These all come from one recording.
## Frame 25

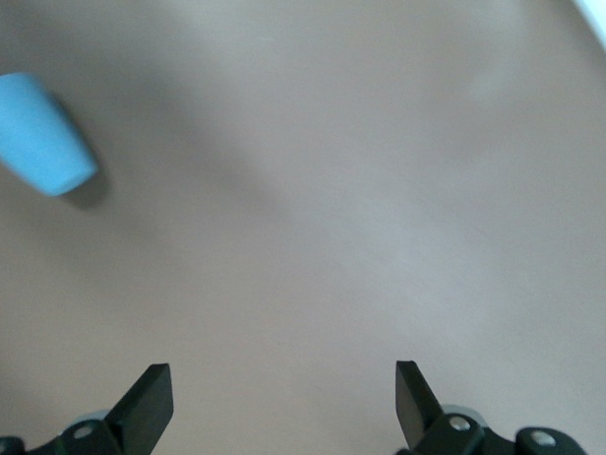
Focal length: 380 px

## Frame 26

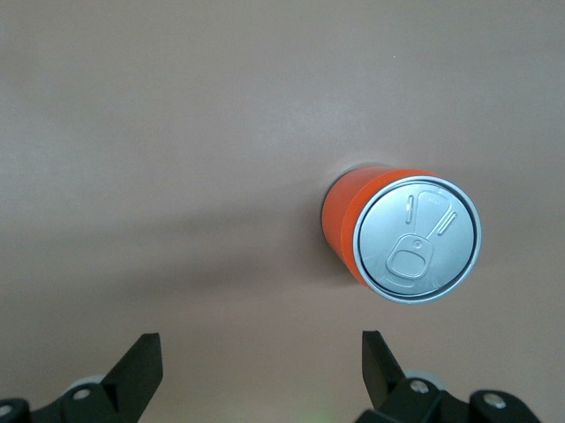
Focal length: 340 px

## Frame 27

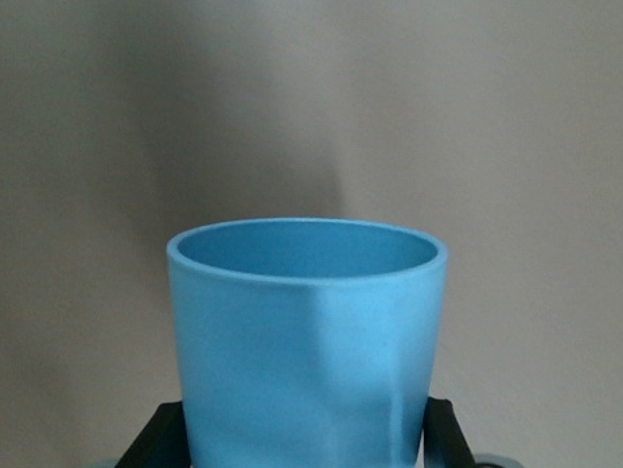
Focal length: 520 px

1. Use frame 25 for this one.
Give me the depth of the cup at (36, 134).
36.0 cm
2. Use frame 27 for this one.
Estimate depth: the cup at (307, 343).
11.7 cm
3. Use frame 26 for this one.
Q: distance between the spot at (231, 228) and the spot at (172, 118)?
21.9 cm
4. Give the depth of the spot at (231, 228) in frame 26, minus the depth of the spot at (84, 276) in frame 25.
17.0 cm
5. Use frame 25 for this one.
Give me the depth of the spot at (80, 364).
47.6 cm
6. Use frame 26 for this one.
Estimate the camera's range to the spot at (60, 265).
62.5 cm
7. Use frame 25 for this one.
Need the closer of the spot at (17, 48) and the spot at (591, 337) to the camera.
the spot at (17, 48)
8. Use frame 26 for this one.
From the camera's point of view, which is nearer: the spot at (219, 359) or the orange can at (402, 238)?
the orange can at (402, 238)
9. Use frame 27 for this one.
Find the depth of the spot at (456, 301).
24.4 cm
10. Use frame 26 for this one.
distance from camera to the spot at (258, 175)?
61.3 cm
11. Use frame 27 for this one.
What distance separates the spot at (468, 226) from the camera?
24.7 cm
